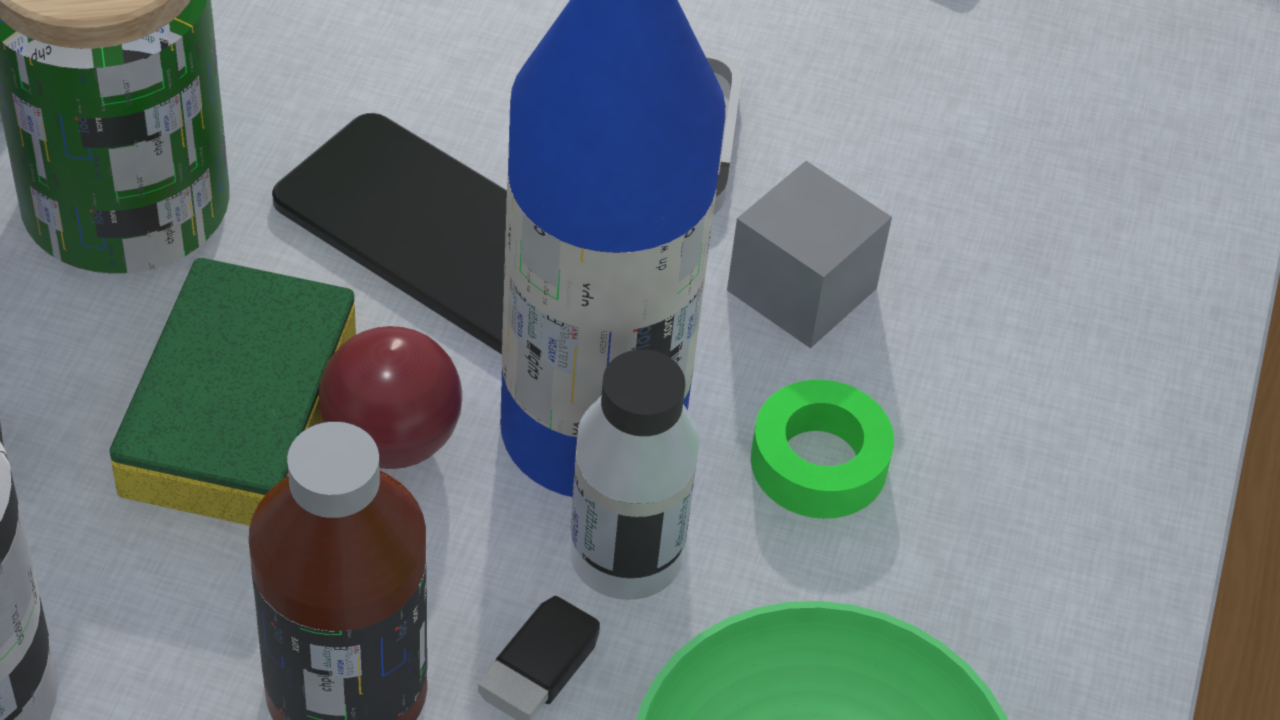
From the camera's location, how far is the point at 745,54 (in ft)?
3.76

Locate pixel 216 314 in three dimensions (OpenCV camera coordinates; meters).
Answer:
(-0.171, -0.018, 0.990)

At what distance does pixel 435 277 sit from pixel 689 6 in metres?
0.21

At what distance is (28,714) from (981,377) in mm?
413

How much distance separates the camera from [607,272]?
87.3 cm

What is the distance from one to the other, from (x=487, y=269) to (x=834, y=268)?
150 millimetres

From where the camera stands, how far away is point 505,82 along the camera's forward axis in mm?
1126

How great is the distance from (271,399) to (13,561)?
16.8 centimetres

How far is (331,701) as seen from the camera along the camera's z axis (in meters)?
0.87

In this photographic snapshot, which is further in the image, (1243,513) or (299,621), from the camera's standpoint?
(1243,513)

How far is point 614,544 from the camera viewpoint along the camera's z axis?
0.92 m

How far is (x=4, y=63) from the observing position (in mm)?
955

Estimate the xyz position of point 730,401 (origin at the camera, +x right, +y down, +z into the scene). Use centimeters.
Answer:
(3.8, 1.7, 101.7)

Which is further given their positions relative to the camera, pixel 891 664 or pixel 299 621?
pixel 891 664

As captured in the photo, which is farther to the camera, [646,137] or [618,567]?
[618,567]

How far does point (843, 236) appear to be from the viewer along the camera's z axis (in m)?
1.02

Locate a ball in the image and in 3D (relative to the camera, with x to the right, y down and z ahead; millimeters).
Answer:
[394, 393], at (-95, 13, 943)

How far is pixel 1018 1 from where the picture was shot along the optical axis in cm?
118.2
